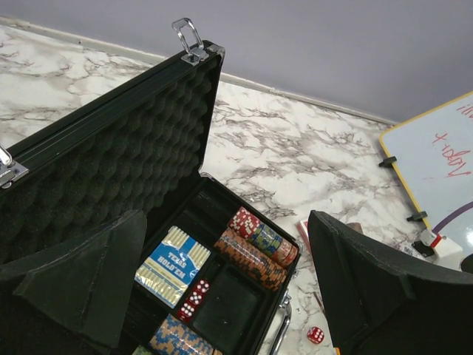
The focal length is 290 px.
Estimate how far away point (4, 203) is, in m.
0.176
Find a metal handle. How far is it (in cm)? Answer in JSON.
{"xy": [284, 305], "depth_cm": 41.3}
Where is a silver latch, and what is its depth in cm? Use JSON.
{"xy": [196, 55], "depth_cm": 27.9}
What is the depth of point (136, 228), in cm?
13.4
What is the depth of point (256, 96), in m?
0.688
